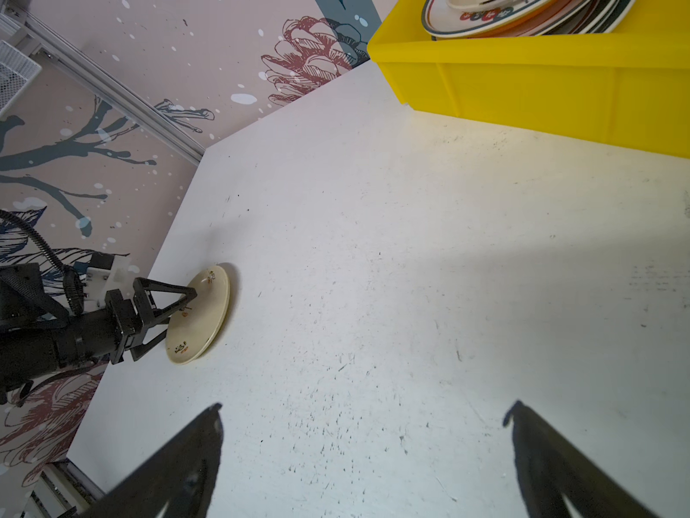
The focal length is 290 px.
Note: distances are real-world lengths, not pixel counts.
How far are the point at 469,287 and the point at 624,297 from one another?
10.7 cm

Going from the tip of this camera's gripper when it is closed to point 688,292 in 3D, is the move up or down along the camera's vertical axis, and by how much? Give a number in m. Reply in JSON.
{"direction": "up", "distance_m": 0.029}

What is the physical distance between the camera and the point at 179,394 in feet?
1.495

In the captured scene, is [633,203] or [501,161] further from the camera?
[501,161]

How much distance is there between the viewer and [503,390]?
0.213m

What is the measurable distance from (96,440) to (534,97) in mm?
796

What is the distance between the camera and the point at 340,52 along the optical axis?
0.548 meters

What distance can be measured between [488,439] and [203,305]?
443 millimetres

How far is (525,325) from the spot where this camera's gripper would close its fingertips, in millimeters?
185

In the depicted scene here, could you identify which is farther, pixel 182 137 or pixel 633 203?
pixel 182 137

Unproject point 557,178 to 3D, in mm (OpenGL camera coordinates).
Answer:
(193, 68, -248)

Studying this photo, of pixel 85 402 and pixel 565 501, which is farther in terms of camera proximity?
pixel 85 402

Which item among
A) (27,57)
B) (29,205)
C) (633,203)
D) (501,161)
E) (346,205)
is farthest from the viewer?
(29,205)

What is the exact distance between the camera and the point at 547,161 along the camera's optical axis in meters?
0.259

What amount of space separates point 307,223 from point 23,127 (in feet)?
2.133

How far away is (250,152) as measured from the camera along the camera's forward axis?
2.174 feet

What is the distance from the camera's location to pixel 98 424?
0.565 m

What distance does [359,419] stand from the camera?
272 mm

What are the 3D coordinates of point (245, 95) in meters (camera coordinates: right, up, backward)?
(-0.225, 0.351, -0.685)

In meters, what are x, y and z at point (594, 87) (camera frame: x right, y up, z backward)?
(0.182, 0.116, -0.196)

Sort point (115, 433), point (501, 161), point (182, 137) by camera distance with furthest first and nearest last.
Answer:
point (182, 137) > point (115, 433) > point (501, 161)

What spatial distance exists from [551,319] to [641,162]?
0.139 m

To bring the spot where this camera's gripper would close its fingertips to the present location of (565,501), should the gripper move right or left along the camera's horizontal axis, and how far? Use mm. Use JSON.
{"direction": "right", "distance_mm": 46}

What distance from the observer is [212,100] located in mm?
717

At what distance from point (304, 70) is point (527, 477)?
67.7 centimetres

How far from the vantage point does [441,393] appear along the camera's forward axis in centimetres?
23.9

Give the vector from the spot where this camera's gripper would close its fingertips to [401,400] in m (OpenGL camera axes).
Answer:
(0.043, -0.067, -0.160)
